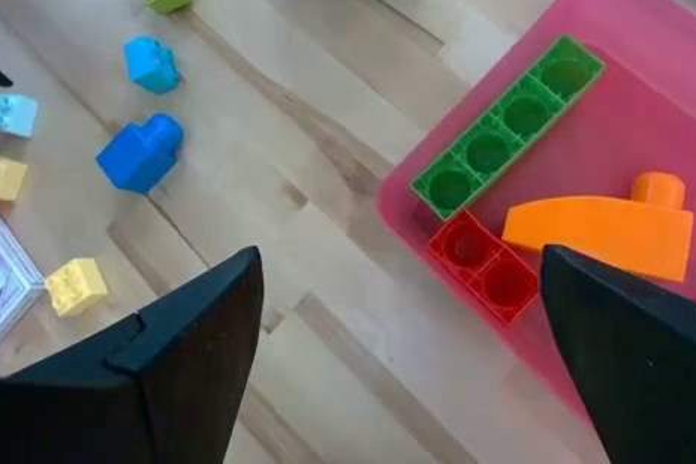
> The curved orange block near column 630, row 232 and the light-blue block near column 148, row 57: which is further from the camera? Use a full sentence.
Ranking the curved orange block near column 630, row 232 and the light-blue block near column 148, row 57 by depth, the farther comes out as the light-blue block.
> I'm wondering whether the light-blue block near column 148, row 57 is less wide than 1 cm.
No
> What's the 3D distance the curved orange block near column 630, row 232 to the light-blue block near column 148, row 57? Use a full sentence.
Measured point to point, the curved orange block near column 630, row 232 and the light-blue block near column 148, row 57 are 34 cm apart.
